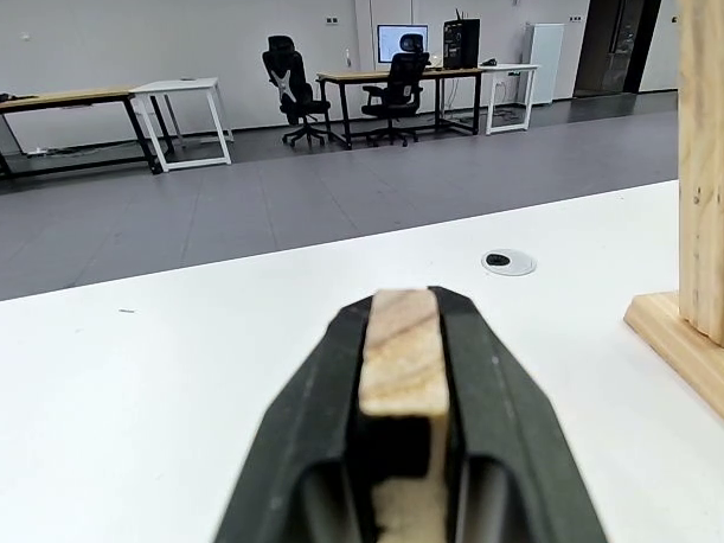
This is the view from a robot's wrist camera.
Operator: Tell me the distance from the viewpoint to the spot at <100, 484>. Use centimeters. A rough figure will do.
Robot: 22
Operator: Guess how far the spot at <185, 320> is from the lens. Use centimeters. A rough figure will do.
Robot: 35
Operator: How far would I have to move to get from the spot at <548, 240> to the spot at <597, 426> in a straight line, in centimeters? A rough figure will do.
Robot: 28
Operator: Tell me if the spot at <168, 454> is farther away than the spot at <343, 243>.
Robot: no
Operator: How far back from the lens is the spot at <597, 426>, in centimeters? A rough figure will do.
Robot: 21
